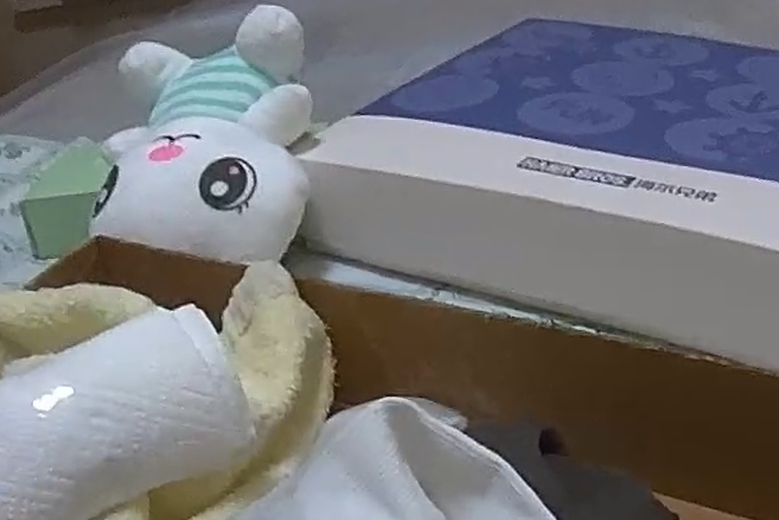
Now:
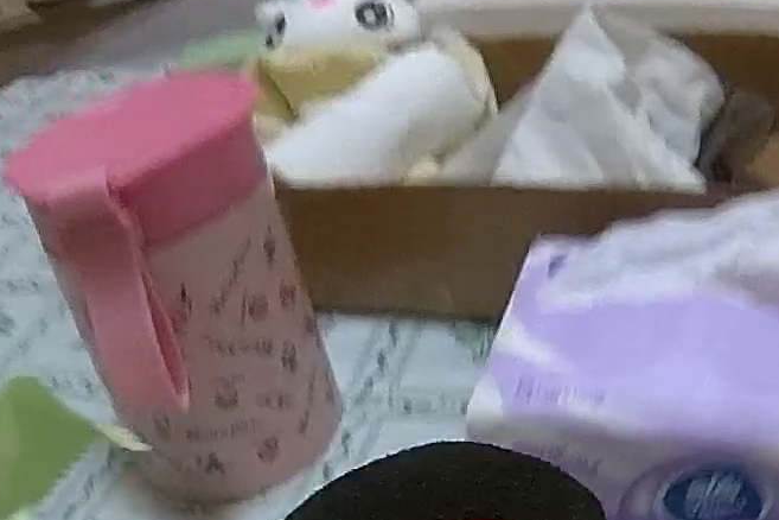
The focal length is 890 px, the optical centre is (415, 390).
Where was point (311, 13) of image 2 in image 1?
[146, 171]
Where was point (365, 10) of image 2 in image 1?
[215, 177]
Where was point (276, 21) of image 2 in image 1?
[110, 170]
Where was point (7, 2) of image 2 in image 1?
out of view
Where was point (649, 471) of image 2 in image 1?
out of view
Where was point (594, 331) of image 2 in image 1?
out of view
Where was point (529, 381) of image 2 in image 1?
out of view
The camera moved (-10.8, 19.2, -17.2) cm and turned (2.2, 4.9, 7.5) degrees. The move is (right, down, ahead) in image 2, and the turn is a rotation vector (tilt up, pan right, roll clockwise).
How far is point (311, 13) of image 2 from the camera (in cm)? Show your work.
Same point in image 1: (146, 171)
Lens distortion: too large to triangulate
Depth ~ 58.0 cm
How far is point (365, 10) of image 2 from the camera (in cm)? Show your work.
Same point in image 1: (215, 177)
Lens distortion: too large to triangulate
Depth ~ 57.8 cm
